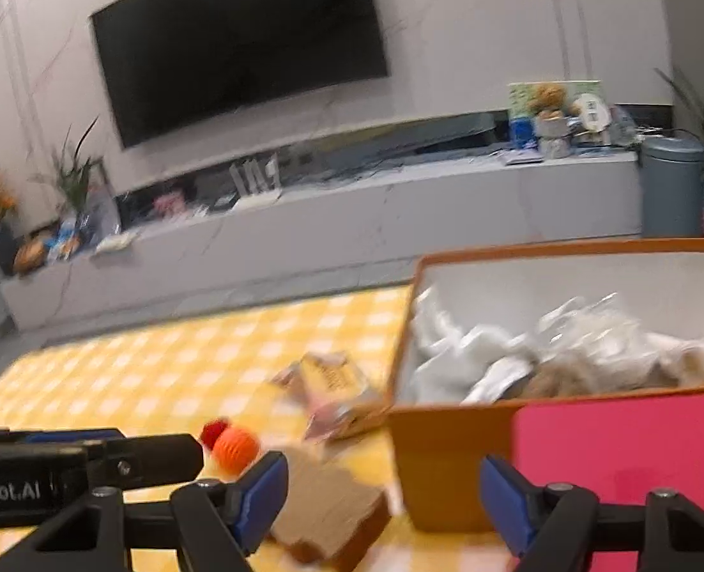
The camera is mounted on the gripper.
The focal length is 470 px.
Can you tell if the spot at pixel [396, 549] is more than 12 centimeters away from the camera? Yes
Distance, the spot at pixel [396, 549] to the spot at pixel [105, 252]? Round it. 198 centimeters
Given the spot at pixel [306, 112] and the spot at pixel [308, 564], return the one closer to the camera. The spot at pixel [308, 564]
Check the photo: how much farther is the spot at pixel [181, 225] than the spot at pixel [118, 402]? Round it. 128 centimeters
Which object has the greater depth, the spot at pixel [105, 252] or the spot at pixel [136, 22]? The spot at pixel [105, 252]
